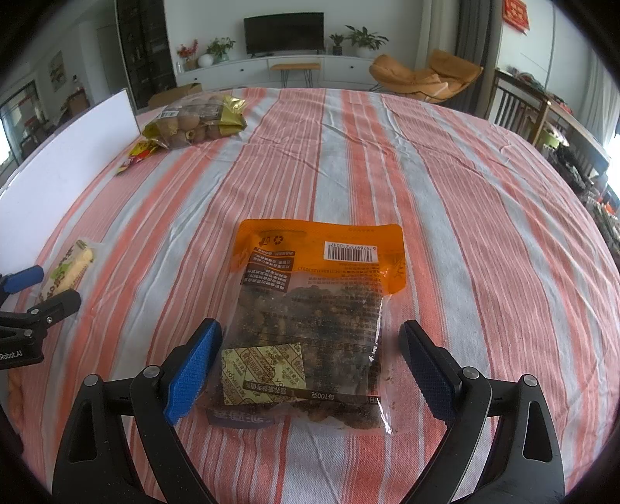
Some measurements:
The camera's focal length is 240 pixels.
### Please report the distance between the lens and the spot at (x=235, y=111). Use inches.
approx. 10.0 inches

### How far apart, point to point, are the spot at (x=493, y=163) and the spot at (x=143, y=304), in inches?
approx. 16.2 inches

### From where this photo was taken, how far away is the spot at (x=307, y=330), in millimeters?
approx. 102 millimeters

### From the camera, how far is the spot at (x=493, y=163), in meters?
approx. 0.238 meters

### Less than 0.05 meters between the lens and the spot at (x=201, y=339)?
no

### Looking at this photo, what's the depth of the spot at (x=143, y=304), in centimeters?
approx. 12.7 centimeters

